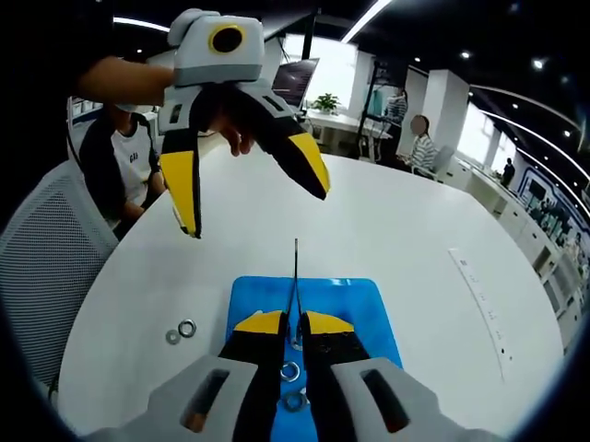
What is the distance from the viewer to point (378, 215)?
36.3 centimetres

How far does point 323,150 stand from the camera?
10.096 ft

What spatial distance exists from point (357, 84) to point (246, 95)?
13.981ft

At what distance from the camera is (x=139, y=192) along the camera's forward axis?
0.588 m

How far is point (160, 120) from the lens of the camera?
0.309 ft

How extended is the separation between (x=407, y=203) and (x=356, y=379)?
47.0cm

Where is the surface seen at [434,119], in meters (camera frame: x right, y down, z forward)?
(2.739, -2.102, 2.713)

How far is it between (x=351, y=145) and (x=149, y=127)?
2.527 m

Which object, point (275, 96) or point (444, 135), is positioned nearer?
point (275, 96)

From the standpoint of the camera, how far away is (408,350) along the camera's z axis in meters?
0.151

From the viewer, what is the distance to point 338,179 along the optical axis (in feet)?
1.557

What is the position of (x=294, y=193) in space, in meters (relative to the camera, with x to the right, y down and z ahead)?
(-0.004, -0.062, 0.380)

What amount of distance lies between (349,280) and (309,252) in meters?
0.100

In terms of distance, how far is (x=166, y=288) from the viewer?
0.571 ft

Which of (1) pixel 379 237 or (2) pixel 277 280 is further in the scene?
(1) pixel 379 237

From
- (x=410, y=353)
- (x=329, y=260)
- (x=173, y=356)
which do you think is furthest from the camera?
(x=329, y=260)

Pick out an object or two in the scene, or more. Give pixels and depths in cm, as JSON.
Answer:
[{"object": "blue container", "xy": [341, 303], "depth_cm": 17.3}]

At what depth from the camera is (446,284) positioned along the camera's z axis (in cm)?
22.9
